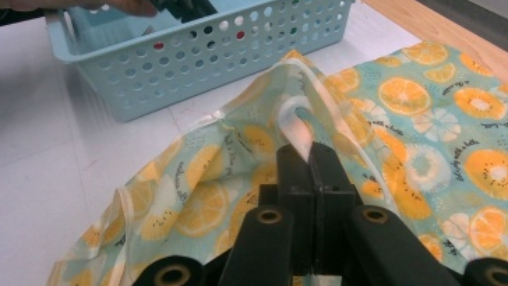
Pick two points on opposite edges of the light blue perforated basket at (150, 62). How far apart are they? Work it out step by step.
True span ≈ 26.4 cm
Edge pixels: (78, 68), (347, 16)
Span in pixels = √((347 − 78)² + (68 − 16)²) = 274 px
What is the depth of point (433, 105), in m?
0.292
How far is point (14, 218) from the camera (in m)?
0.237
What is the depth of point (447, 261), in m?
0.206
